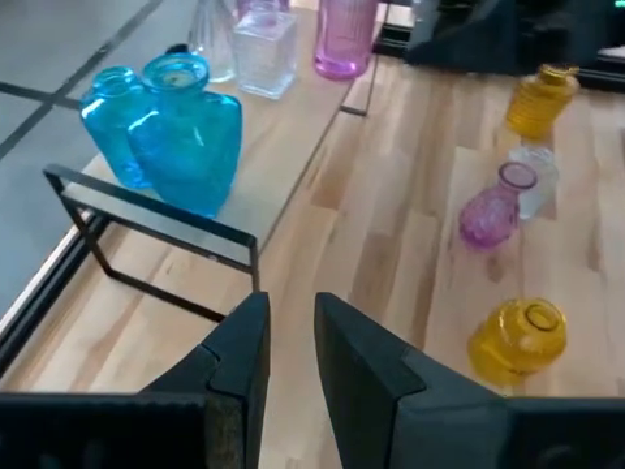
Vertical direction from the gripper's centerline to the big teal vase at [185, 134] in wrist view - up
range to the tall pink vase at [348, 63] from gripper tips - 421 mm
side shift to align with the big teal vase at [185, 134] - left by 62 mm
end effector advance needed to reach the big teal vase at [185, 134] - 201 mm
